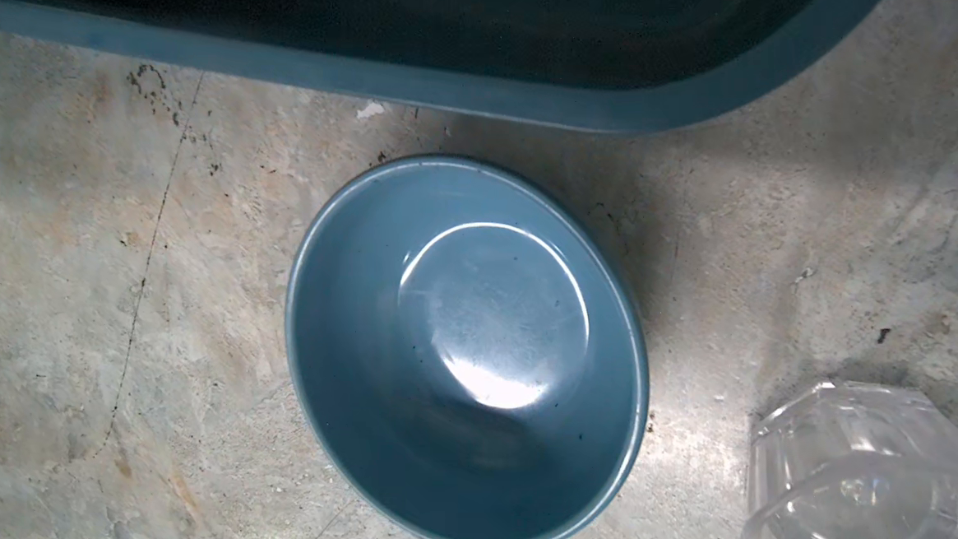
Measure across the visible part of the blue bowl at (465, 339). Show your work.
Actual span: about 11.6 cm
Edges: (332, 198), (600, 511)
Apparent span = sqrt((600 - 332)^2 + (511 - 198)^2) = 412 px
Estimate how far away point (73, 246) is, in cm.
27.3
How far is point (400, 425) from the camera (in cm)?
20.5
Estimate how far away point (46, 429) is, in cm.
31.2
